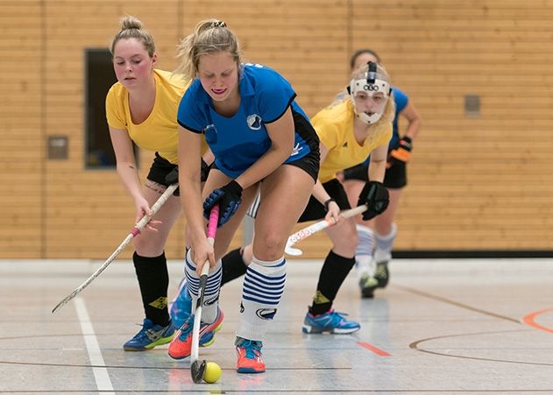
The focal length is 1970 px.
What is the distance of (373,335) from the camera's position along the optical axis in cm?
991

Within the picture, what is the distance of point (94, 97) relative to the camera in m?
20.5

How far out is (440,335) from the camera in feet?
32.2

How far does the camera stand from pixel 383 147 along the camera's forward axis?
34.2 feet

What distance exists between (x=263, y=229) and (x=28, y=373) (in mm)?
1029

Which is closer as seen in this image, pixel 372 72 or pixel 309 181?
pixel 309 181

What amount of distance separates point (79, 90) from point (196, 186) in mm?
13218

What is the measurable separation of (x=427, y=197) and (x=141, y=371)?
13.6m

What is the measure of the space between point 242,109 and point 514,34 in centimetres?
1423

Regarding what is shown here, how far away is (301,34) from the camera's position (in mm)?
20797

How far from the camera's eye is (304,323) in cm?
1029

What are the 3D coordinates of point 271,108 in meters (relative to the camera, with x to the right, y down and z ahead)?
(-0.02, -0.33, 7.26)

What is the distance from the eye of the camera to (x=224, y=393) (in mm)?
6523

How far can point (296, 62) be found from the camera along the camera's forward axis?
68.2 ft

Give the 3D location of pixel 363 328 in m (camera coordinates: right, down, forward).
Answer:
(0.46, 0.69, 10.41)

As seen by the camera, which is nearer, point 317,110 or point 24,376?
point 24,376

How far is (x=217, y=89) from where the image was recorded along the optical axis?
7.03m

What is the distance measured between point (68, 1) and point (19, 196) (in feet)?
6.82

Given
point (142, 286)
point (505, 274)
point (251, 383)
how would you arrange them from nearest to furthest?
point (251, 383) → point (142, 286) → point (505, 274)

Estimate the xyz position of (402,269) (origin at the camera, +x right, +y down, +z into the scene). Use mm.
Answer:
(1279, 728, 19984)

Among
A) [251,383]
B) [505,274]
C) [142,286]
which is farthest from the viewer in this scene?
[505,274]

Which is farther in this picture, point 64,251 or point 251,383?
point 64,251

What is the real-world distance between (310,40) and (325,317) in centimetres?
1102
